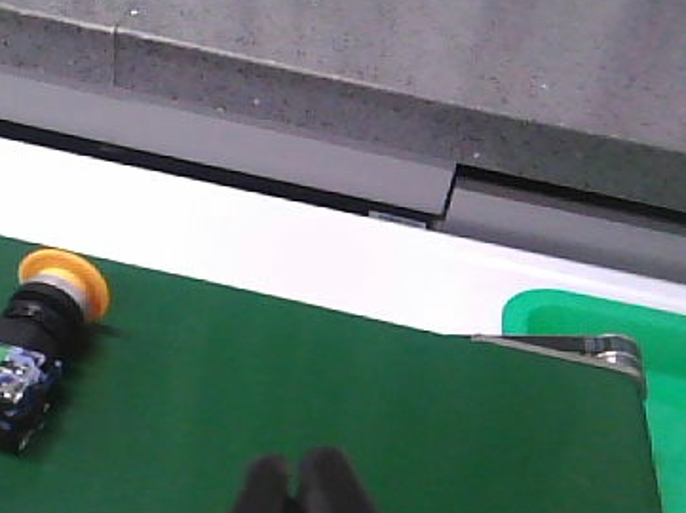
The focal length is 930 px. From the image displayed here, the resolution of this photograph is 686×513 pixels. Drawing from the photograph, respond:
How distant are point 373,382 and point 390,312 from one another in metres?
0.15

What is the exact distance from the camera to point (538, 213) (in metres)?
0.60

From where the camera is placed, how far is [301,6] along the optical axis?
0.63m

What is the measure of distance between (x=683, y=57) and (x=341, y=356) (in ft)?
1.32

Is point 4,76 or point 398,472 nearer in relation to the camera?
point 398,472

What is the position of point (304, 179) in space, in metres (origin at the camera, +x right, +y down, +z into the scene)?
(-0.025, -0.050, 0.607)

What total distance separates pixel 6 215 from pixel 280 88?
7.07 inches

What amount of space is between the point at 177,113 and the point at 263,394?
0.27 m

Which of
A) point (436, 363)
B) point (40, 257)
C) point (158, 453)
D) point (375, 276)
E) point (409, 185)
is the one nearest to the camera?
point (158, 453)

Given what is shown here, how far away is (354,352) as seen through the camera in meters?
0.40

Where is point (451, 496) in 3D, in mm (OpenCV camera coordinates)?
(40, 89, 348)

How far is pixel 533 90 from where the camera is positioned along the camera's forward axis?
1.919 ft

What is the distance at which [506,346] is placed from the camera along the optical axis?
422 millimetres

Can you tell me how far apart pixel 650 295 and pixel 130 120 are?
0.34 meters

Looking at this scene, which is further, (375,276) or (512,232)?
(512,232)

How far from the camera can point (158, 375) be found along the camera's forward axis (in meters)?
0.37

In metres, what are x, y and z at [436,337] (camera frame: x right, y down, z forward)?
(0.041, 0.036, 0.419)

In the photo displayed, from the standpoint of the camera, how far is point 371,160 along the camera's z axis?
1.941 feet

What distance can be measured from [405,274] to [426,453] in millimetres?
216

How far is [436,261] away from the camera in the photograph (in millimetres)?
585

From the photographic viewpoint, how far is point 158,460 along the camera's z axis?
338mm

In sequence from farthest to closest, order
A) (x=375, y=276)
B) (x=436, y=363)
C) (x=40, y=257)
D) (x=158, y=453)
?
1. (x=375, y=276)
2. (x=436, y=363)
3. (x=40, y=257)
4. (x=158, y=453)

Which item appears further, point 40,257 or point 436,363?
point 436,363
